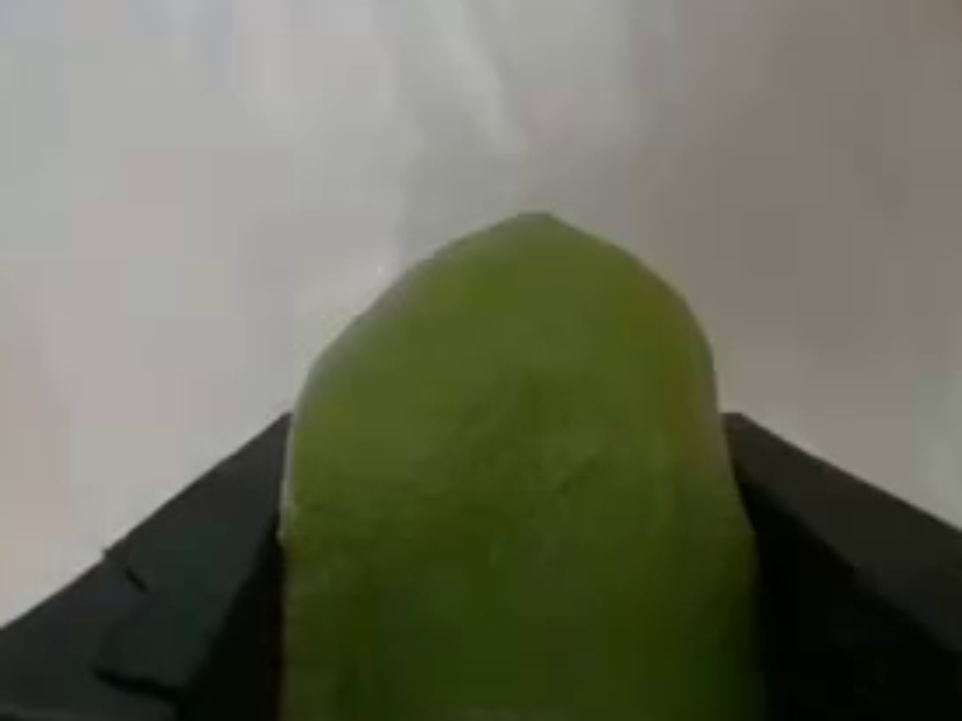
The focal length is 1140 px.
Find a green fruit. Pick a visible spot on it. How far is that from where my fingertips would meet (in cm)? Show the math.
Where the fingertips would meet: at (520, 482), depth ≈ 11.0 cm
Green fruit: at (519, 547), depth ≈ 7.8 cm
Forward = object depth − fingertip depth = 7.8 − 11.0 = -3.2 cm
Right of the fingertips ≈ -0.3 cm
Down from the fingertips ≈ -0.1 cm
Straight-line distance = √(forward² + right² + down²) = √((-3.2)² + (-0.3)² + (-0.1)²) = 3.2 cm
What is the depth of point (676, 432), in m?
0.084
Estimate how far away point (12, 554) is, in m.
0.187
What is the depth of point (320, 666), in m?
0.077
